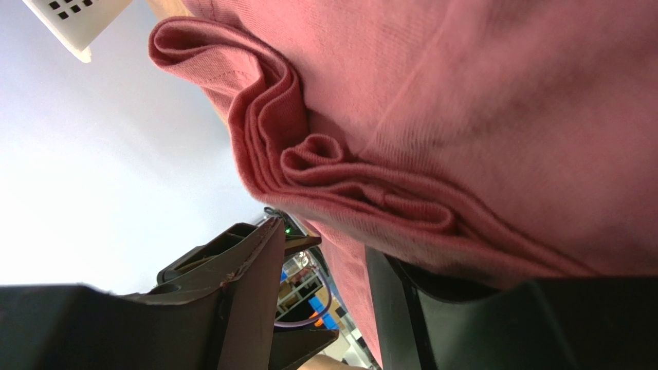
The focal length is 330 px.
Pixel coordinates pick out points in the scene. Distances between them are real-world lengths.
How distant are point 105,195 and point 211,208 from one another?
25.1cm

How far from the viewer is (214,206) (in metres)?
0.903

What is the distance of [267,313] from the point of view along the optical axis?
0.115m

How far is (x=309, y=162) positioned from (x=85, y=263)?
2.959ft

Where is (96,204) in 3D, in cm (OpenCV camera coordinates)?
(-50.3, 4.5, 72.5)

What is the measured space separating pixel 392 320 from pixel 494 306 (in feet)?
0.189

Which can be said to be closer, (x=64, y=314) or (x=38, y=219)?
(x=64, y=314)

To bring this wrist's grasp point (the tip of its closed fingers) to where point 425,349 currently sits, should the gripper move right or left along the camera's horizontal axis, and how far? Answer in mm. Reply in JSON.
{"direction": "right", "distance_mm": 21}

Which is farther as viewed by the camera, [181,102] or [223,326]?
[181,102]

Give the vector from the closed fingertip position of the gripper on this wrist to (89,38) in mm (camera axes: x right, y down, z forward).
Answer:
(-262, -180, 216)

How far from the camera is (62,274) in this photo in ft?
2.530

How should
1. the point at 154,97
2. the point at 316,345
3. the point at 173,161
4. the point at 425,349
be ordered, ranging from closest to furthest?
the point at 425,349 → the point at 316,345 → the point at 154,97 → the point at 173,161

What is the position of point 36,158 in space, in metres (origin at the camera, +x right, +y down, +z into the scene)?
(-0.540, -0.049, 0.615)

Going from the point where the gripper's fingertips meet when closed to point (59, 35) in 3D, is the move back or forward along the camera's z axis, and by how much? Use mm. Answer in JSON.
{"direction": "forward", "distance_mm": 191}

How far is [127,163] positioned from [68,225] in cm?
19.3

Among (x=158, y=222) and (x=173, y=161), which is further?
(x=158, y=222)

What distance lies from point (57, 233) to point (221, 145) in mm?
398

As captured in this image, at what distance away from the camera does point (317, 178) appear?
0.109 metres

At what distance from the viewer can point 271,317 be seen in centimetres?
12.4

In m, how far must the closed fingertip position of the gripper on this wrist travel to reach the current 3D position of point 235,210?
0.843

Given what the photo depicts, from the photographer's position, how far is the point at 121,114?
64.7 cm

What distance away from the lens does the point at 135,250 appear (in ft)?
2.763

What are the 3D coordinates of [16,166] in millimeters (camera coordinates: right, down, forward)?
(-569, -33, 605)

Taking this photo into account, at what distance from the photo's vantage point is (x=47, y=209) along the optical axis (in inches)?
26.58

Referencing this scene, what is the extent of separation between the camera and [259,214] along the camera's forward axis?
1008mm

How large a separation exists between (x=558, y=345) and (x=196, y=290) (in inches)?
2.53

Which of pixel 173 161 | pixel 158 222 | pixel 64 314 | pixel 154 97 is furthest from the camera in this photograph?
pixel 158 222
